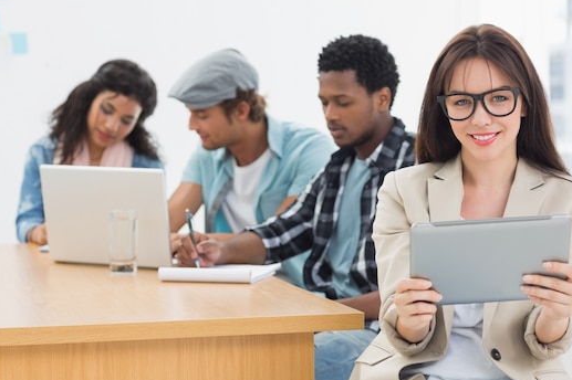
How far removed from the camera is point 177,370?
201 centimetres

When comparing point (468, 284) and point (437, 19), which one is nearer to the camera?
point (468, 284)

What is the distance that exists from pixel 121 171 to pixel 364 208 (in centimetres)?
68

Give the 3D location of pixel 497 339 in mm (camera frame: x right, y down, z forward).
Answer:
(397, 281, 1828)

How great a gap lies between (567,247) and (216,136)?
2022 mm

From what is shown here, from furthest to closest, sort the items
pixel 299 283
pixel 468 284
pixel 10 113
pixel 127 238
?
pixel 10 113, pixel 299 283, pixel 127 238, pixel 468 284

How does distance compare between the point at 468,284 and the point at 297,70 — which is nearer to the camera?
the point at 468,284

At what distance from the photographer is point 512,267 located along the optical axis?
167 cm

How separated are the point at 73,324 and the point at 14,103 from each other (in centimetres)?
278

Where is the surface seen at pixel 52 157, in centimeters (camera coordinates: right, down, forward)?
(-90, -13, 378)

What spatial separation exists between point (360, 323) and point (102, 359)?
527 mm

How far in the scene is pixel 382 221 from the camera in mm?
2039

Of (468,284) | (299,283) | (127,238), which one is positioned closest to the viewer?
(468,284)

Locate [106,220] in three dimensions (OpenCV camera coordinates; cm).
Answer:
(-51, 9, 277)

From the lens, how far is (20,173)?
4.55 meters

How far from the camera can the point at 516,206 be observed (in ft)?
6.30

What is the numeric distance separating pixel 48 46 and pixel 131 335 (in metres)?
2.85

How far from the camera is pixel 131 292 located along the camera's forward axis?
7.71ft

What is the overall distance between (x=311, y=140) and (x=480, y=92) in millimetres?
1588

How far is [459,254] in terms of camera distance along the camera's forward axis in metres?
1.66

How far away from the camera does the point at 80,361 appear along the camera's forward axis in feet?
6.43

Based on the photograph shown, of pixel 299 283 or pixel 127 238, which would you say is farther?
pixel 299 283

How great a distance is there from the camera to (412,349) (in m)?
1.86
